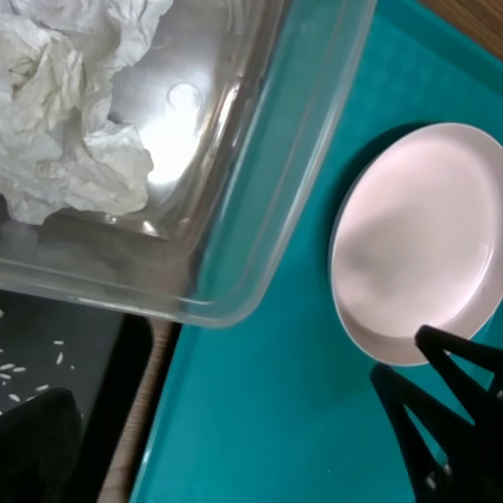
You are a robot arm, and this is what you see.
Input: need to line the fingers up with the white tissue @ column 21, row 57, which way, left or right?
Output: Left for the white tissue @ column 21, row 57.
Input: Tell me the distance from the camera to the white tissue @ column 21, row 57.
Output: It's 17.3 centimetres away.
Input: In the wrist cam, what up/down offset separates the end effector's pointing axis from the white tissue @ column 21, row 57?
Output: You need 6.3 centimetres up.
